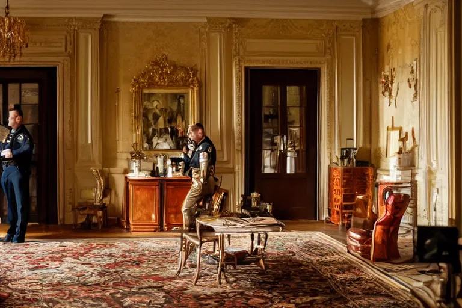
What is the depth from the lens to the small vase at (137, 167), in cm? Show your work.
Opposite edges: (136, 159), (136, 175)
True size across the view ≈ 27.3 cm
Size in the image = 175 - 159 = 16 px
Focal length ≈ 610 px
Depth = focal length · true size / size in the image = 610 · 27.3 / 16 = 1040.8 cm
